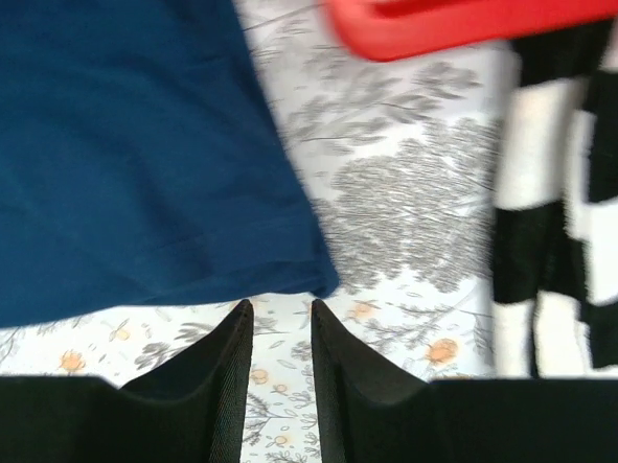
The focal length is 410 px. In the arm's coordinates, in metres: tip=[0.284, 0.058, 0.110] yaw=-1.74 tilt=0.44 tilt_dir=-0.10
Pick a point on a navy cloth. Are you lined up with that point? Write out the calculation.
Navy cloth: pixel (122, 175)
Spot straight below the gripper: (287, 223)
Offset right in the picture ~ -0.090 m
Offset up in the picture ~ 0.026 m
Picture right, in the arm's axes = (cos(yaw), sin(yaw)) = (cos(-1.74), sin(-1.74)) = (-0.168, -0.986)
Picture up, in the arm's axes = (-sin(yaw), cos(yaw)) = (0.986, -0.168)
Move = offset right * picture right + offset up * picture up = -0.090 * (-0.168, -0.986) + 0.026 * (0.986, -0.168) = (0.041, 0.084) m
Goal = tip + move = (0.284, 0.058) + (0.041, 0.084) = (0.325, 0.142) m
Length of the move = sqrt(0.041**2 + 0.084**2) = 0.093 m
Lined up (within 0.02 m)? 0.093 >= 0.02, so no
